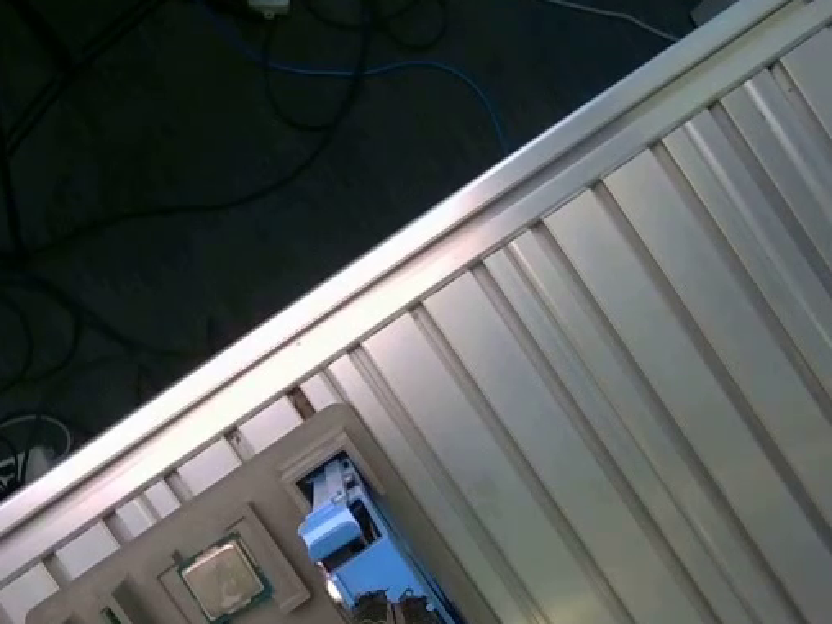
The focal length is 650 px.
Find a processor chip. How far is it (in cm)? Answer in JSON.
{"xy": [223, 580], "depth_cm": 32.8}
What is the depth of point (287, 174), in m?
1.160
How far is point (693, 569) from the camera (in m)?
0.353
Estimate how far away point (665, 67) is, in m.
0.349
